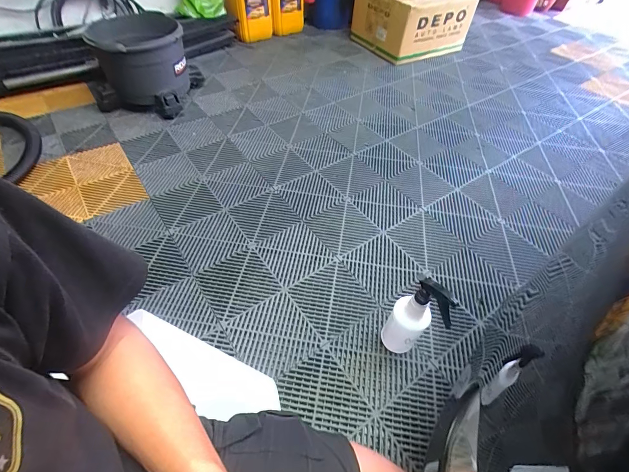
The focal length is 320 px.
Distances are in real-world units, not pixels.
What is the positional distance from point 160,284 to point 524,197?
51.76 inches

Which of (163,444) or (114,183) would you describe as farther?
(114,183)

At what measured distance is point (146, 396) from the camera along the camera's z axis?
1.057 ft

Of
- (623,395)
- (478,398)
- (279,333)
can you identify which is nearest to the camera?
(623,395)

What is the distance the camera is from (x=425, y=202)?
3.863 ft

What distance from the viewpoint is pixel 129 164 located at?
123.4 centimetres

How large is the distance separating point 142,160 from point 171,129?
0.233 m

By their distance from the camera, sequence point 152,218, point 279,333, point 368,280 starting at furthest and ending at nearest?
point 152,218 → point 368,280 → point 279,333

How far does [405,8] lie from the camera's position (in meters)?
1.630

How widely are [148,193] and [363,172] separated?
80.7 centimetres

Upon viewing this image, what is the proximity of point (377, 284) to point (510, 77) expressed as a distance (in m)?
1.636

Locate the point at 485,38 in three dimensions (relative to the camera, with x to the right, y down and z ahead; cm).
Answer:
(116.1, -134.1, 218.4)

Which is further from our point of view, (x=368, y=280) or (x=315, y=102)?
(x=315, y=102)

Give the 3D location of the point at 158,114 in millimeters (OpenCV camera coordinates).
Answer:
(-717, -558, 1477)

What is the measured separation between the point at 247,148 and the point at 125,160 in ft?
1.544

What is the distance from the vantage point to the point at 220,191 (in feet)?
3.880

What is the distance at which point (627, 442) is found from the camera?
265 mm

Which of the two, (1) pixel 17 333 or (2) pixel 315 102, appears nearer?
(1) pixel 17 333

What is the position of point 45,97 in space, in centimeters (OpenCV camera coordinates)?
(-125.4, -64.6, 150.1)

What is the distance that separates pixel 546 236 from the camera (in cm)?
111.3

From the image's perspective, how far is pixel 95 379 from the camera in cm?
32.9

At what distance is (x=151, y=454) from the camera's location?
30.0cm

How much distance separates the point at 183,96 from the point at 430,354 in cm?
151.4
